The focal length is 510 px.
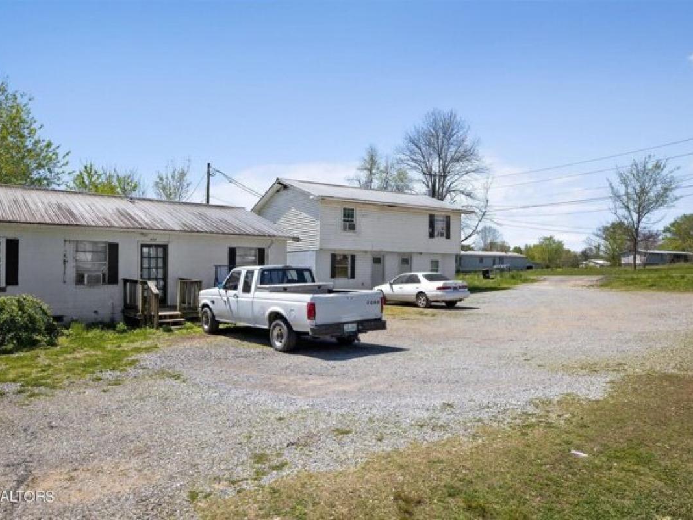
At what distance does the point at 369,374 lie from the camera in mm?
9262

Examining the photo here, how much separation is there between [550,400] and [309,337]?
7700 millimetres

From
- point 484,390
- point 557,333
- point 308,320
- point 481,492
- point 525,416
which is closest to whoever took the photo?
point 481,492

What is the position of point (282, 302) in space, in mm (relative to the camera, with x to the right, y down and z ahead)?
(-1437, 959, 11555)

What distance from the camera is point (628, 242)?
6063 cm

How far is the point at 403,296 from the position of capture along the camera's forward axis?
930 inches

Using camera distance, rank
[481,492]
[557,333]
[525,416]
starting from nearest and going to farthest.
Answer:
[481,492]
[525,416]
[557,333]

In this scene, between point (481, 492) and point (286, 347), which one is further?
point (286, 347)

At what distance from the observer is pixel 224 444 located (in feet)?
18.1

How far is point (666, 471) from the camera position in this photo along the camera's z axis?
4773mm

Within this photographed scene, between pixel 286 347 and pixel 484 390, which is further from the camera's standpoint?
pixel 286 347

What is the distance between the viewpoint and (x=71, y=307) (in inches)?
625

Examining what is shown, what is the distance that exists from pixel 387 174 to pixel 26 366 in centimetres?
4755

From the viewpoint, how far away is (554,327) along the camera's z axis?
612 inches

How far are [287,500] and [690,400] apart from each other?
240 inches

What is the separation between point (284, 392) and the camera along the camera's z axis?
788cm

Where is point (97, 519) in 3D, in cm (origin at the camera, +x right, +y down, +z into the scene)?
(-191, 198, 390)

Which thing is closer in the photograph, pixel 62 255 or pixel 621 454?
pixel 621 454

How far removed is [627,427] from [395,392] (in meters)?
3.12

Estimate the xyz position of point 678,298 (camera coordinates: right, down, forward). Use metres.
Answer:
(15.68, 1.80, 24.69)

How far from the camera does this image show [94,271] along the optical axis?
54.0 ft

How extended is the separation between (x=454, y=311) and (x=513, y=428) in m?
15.6

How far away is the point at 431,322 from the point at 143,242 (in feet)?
33.4
